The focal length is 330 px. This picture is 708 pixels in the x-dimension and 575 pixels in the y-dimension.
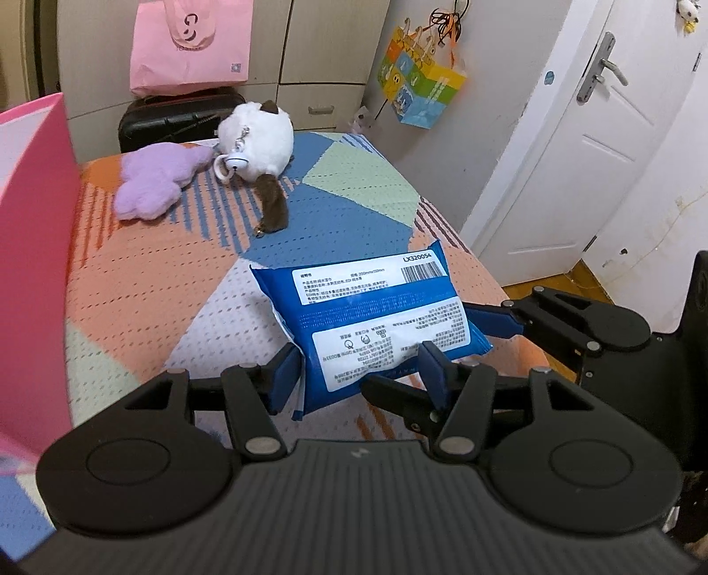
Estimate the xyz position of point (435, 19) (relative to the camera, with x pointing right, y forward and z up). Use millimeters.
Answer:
(209, 676, 681)

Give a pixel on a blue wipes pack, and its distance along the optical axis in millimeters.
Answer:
[376, 327], 164 millimeters

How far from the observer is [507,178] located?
76.1 centimetres

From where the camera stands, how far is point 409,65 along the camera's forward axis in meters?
0.739

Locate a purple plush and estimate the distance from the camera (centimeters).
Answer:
(155, 186), 23.6 centimeters

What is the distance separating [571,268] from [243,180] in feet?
5.513

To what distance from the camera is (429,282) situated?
0.614 ft

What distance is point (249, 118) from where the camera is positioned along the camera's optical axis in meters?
0.271

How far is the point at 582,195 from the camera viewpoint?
947 millimetres

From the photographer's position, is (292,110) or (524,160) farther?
(292,110)

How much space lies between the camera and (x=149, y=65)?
0.561 meters

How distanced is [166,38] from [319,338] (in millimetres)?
852

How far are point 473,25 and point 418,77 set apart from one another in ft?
0.729

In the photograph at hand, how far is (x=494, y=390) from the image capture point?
0.084 metres

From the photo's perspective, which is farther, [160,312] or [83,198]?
[83,198]

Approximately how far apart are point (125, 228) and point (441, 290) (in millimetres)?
258

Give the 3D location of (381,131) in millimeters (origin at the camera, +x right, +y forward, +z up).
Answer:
(88, 1105, 506)

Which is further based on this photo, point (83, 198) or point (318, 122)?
point (318, 122)

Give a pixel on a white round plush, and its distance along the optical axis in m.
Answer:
(257, 135), 0.269 m

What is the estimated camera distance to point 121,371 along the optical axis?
16.2 cm
